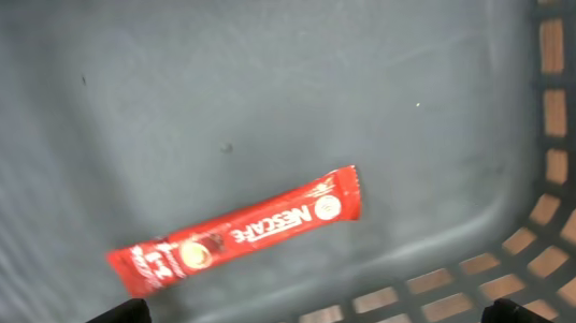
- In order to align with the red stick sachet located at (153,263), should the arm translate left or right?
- Left.
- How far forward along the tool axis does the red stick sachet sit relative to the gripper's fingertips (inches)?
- About 4.0 inches.
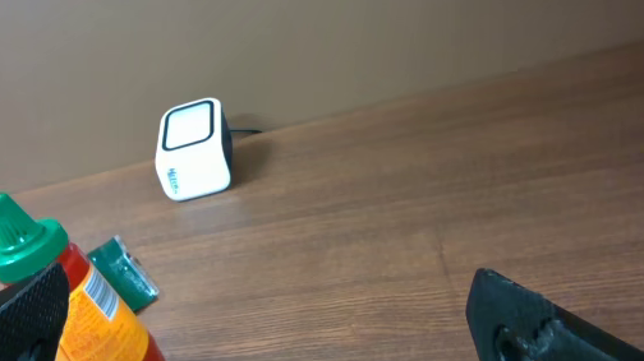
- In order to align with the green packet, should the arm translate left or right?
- Left.
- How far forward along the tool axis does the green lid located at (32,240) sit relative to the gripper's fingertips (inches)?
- About 4.1 inches.
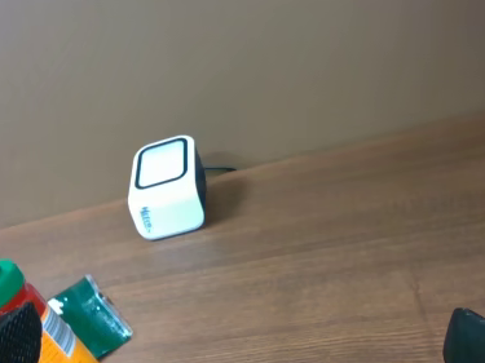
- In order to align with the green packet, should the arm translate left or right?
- Left.
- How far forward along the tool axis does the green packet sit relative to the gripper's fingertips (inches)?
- About 10.6 inches.
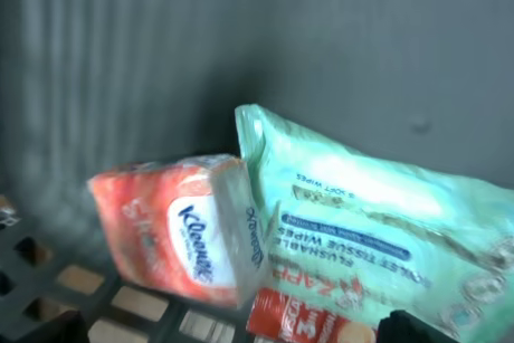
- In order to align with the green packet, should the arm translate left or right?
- Right.
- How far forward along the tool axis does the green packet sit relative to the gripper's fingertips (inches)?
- About 1.6 inches.
